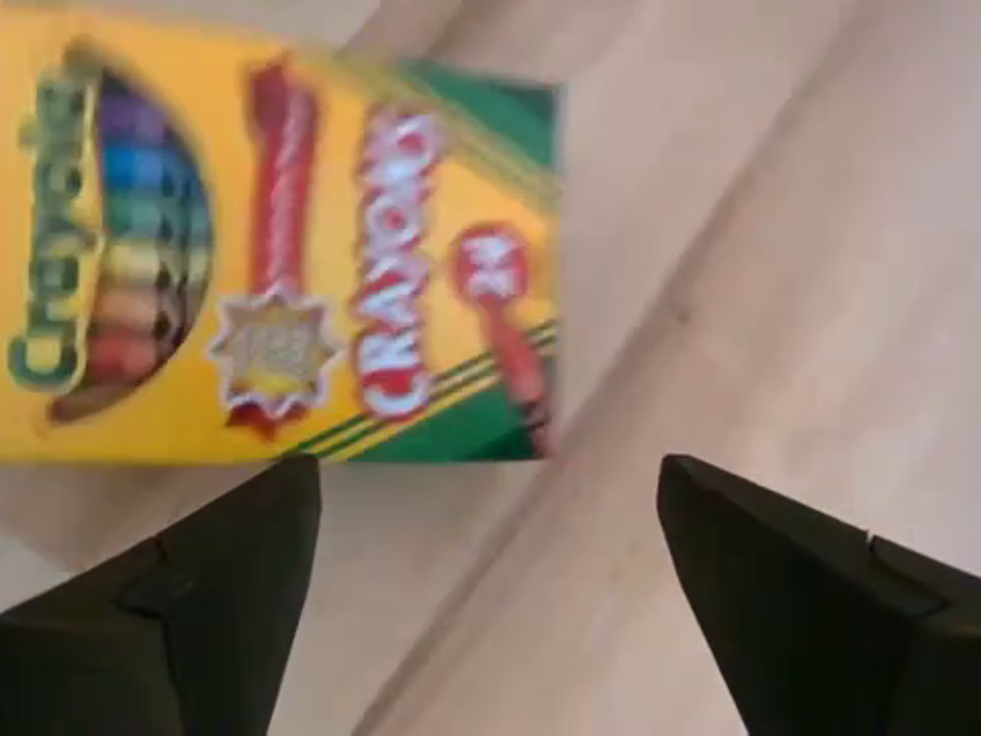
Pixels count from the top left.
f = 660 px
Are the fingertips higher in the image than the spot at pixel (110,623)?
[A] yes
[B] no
A
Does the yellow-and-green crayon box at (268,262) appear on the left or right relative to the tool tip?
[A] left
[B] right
A
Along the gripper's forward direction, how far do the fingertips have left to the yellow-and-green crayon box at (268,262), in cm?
1.2 cm
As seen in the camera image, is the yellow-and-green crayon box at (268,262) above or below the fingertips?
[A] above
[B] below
A
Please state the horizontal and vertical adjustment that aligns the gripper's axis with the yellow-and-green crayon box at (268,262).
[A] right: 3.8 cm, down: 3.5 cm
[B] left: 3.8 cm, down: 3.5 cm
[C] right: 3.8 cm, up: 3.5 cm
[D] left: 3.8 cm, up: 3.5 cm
D
